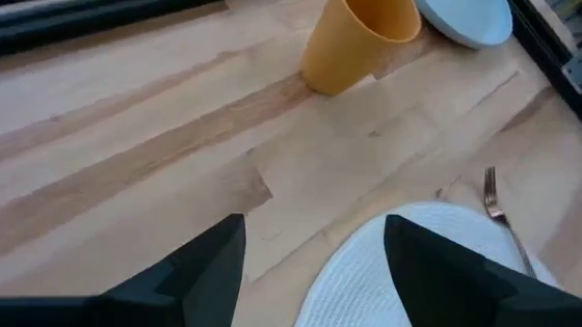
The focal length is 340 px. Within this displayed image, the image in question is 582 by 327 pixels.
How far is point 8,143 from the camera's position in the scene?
0.23 m

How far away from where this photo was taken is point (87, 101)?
25.7 centimetres

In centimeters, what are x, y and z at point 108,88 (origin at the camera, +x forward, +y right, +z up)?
(26.8, -14.7, 6.0)

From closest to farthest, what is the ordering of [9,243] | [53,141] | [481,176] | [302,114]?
[9,243]
[53,141]
[302,114]
[481,176]

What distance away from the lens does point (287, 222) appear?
11.25 inches

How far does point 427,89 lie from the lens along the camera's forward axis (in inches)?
16.56

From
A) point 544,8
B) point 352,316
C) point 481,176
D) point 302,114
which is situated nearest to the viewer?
point 352,316

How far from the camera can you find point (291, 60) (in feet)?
1.15

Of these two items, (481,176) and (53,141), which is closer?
(53,141)

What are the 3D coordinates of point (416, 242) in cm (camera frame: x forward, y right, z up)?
(8.5, 3.2, -2.0)

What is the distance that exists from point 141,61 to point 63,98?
0.07 metres

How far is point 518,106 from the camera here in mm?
487

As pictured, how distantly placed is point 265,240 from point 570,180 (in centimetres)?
45.7

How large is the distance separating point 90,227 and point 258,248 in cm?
12.2

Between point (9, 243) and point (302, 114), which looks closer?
point (9, 243)

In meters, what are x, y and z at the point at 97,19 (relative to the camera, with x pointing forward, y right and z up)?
(0.273, -0.159, 0.119)

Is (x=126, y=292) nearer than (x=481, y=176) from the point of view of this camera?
Yes

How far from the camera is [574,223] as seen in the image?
44.0 cm

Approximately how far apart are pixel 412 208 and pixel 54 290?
307 millimetres

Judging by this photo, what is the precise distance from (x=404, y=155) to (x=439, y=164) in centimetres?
4.8

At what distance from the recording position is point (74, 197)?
9.09 inches

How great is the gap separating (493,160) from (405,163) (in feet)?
0.47

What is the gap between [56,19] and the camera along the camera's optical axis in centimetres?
25.5
